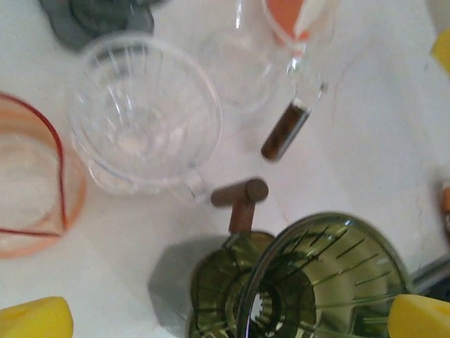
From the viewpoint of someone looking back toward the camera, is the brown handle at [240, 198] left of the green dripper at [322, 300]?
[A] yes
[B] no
B
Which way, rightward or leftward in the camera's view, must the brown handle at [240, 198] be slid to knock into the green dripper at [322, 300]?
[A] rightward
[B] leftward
A
